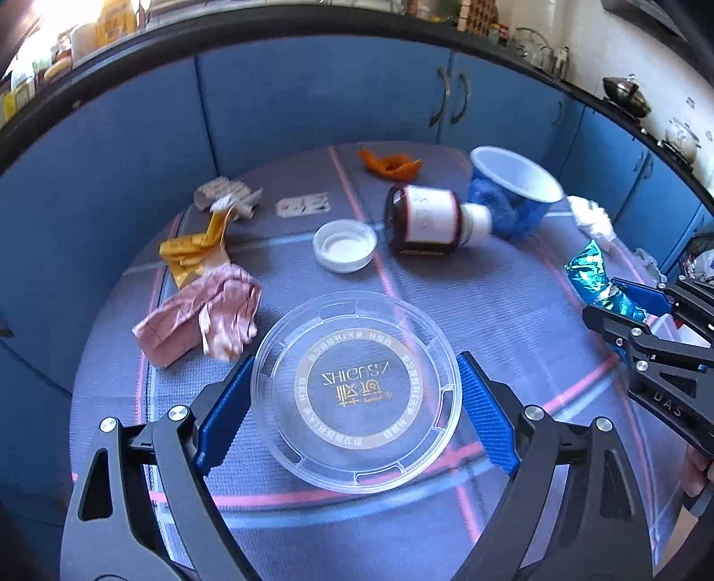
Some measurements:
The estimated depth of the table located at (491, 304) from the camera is 16.4 cm.
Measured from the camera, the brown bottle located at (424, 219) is 15.5 cm away.
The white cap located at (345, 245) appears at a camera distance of 18.4 cm.
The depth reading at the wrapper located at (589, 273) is 13.6 cm.
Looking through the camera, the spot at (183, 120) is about 17.5 cm away.
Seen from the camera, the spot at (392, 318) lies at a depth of 12.5 cm.
